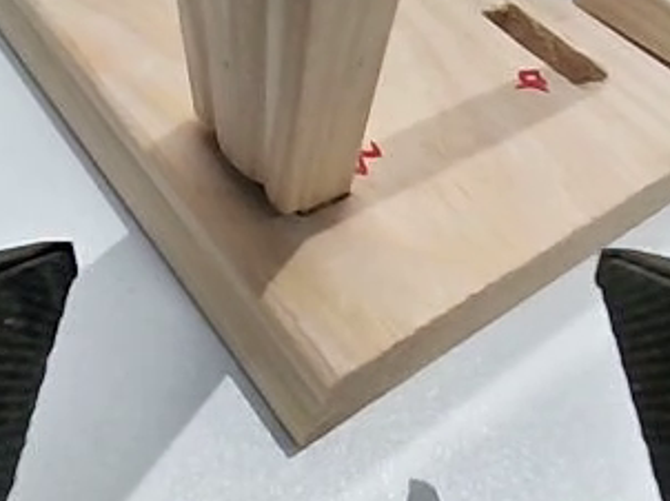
Quick one: depth of the surface at (342, 446)?
1: 0.137 m
2: 0.078 m
1
Quick one: depth of the board seen at (520, 162)?
1: 0.142 m
2: 0.230 m
3: 0.373 m
4: 0.606 m
1
Quick one: depth of the surface at (198, 382)?
1: 0.076 m
2: 0.140 m
2
Quick one: depth of the surface at (129, 468)?
1: 0.128 m
2: 0.076 m
1
Quick one: depth of the surface at (577, 91)?
1: 0.048 m
2: 0.108 m
3: 0.072 m
4: 0.163 m
4
Quick one: depth of the surface at (300, 56)?
1: 0.051 m
2: 0.285 m
3: 0.091 m
4: 0.161 m
3
